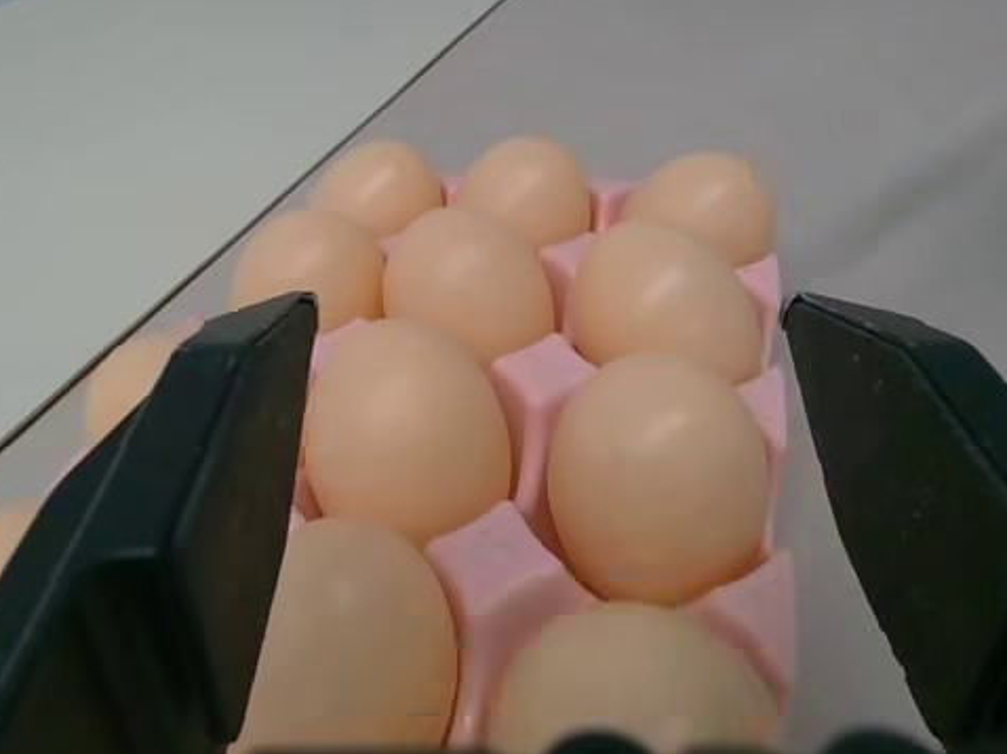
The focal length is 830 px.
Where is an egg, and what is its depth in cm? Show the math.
Pixel: (462, 276)
Endpoints: (397, 247), (552, 324)
Size in pixels = sqrt((552 - 397)^2 + (324 - 247)^2) = 173 px
Real size ≈ 3.8 cm
Depth = focal length * real size / size in pixels = 830 * 3.8 / 173 = 18.2 cm
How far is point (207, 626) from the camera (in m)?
0.064
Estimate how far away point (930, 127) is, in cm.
29.8
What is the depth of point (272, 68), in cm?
41.9
